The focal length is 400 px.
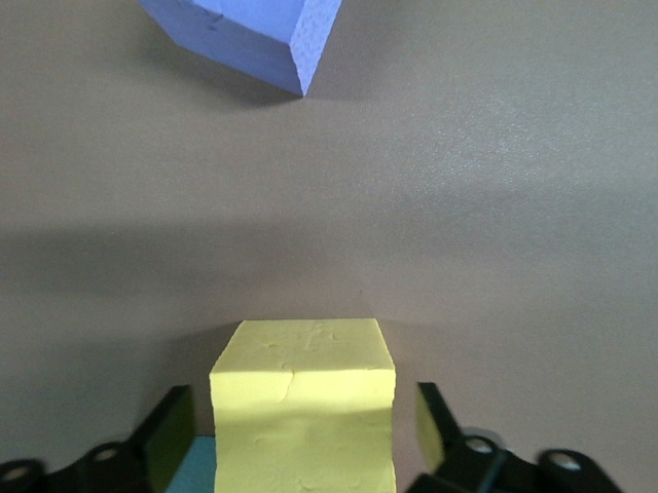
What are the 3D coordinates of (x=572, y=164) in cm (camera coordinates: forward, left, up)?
(17.9, -10.9, 3.8)

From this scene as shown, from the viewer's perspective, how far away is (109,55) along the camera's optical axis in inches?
6.75

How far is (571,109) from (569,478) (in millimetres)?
153

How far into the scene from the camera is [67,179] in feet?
0.582

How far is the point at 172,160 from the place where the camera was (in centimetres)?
17.7

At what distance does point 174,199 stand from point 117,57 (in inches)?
2.59

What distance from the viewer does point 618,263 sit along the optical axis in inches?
7.28

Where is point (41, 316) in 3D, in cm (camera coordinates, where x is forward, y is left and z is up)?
(18.5, 13.6, -3.2)

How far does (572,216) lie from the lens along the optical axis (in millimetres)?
182

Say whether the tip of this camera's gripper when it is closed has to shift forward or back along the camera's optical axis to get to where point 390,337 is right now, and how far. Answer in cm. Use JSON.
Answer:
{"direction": "forward", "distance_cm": 2.3}

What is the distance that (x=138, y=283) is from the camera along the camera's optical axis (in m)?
0.183

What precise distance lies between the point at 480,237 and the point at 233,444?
0.437 ft

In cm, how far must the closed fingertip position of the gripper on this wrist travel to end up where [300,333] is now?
2.5

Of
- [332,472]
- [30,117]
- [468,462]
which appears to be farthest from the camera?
[30,117]

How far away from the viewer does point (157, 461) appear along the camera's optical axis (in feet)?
0.390

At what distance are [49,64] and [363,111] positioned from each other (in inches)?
5.45

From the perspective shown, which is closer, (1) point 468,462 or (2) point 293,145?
(1) point 468,462

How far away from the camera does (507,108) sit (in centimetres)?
17.6

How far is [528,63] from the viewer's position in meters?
0.174

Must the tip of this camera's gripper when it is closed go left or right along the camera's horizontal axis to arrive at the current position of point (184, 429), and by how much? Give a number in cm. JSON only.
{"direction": "left", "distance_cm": 4.2}

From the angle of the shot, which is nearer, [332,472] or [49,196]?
[332,472]

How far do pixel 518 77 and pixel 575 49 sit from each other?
0.089 feet

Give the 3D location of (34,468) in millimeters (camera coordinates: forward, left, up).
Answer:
(99, 74, -55)

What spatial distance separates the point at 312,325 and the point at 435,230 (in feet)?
0.231

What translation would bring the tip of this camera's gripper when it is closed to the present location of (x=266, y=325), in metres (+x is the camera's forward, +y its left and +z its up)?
(0.013, 0.018, 0.026)

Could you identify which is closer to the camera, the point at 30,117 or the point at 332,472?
the point at 332,472

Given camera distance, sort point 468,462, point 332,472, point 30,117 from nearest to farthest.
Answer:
point 468,462, point 332,472, point 30,117
